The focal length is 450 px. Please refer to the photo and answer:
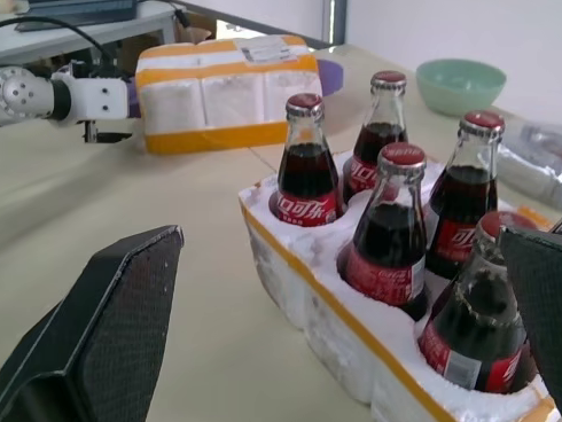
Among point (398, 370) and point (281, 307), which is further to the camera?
point (281, 307)

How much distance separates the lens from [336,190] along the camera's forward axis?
0.359 meters

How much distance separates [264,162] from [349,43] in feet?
1.804

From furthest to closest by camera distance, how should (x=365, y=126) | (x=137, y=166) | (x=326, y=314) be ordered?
(x=137, y=166) → (x=365, y=126) → (x=326, y=314)

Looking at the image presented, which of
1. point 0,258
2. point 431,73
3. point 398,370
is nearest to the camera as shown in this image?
point 398,370

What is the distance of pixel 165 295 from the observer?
0.090 meters

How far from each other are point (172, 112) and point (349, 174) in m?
0.298

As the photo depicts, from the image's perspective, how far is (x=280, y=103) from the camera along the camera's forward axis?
2.019ft

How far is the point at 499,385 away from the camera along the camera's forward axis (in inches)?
9.48

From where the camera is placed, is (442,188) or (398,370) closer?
(398,370)

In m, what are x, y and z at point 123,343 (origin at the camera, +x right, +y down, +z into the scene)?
(-0.024, 0.020, 0.069)

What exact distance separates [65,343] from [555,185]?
1.918ft

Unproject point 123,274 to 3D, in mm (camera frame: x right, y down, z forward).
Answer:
(-25, 10, 72)

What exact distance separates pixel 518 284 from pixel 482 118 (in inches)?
9.13

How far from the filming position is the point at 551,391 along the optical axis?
0.267 feet

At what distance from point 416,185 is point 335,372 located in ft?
0.518

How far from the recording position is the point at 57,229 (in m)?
0.508

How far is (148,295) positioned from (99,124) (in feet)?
2.076

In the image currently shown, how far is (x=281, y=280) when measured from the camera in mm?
362

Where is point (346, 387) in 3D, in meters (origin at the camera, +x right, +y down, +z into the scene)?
(0.049, 0.130, 0.334)

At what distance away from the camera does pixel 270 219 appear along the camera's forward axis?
35.7 centimetres

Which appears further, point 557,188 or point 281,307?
point 557,188

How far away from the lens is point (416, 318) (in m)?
0.309
